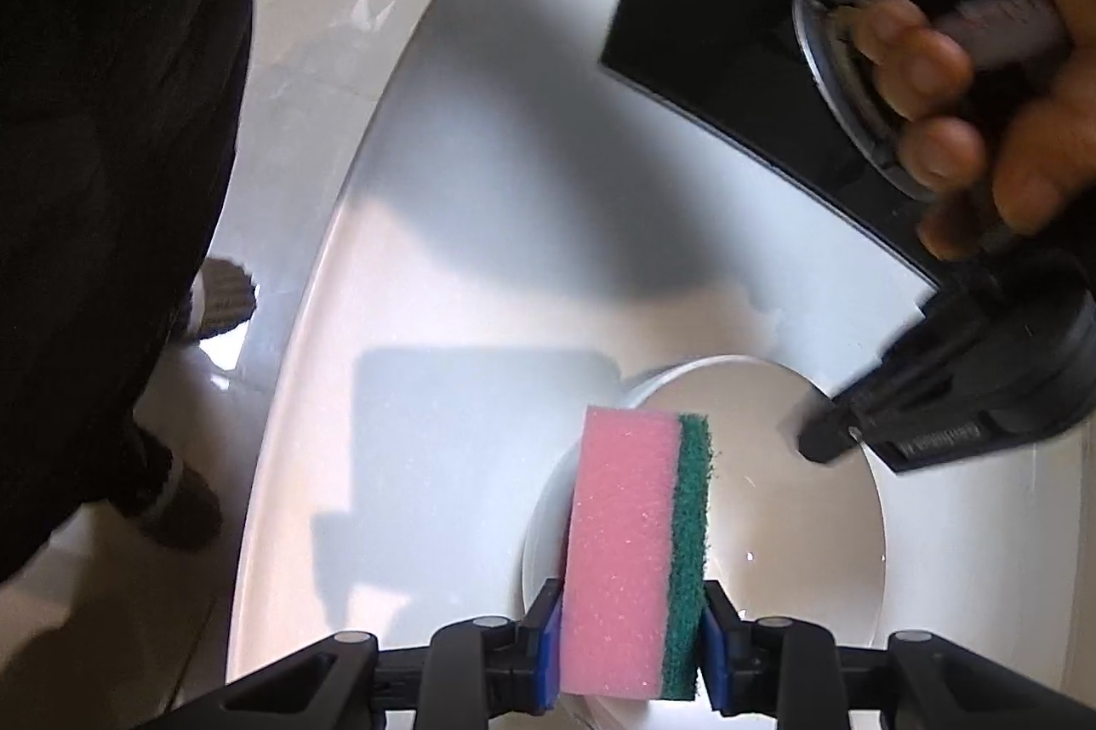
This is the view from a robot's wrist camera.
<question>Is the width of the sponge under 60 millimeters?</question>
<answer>Yes.</answer>
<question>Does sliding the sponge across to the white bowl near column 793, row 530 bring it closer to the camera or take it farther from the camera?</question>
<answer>Farther.</answer>
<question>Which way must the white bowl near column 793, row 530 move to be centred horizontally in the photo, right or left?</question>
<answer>Left.</answer>
